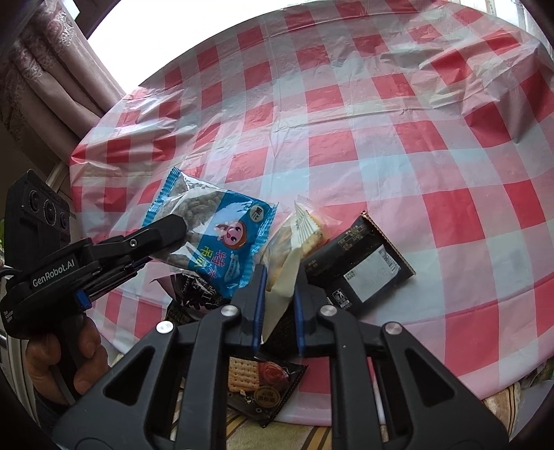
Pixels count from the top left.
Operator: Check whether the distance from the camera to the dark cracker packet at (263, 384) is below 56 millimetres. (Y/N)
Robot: N
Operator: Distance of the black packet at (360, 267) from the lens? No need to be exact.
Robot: ~140 millimetres
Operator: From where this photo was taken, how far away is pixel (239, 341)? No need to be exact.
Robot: ~67 millimetres
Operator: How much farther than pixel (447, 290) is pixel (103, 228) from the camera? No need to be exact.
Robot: ~222 millimetres
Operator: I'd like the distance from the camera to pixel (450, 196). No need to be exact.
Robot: ~154 millimetres
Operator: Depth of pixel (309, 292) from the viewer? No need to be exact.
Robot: ~93 millimetres
